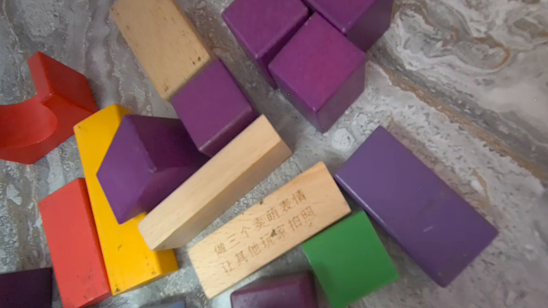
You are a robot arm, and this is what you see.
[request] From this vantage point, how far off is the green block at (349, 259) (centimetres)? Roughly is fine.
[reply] Approximately 12 centimetres.
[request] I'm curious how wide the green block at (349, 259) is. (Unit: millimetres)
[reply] It's about 30 millimetres across.
